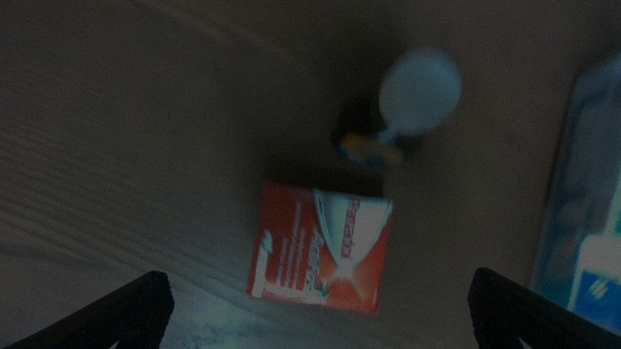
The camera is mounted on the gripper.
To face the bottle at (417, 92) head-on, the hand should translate 44 mm to the right and 46 mm up.
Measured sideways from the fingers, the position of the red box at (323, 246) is 7 mm to the right.
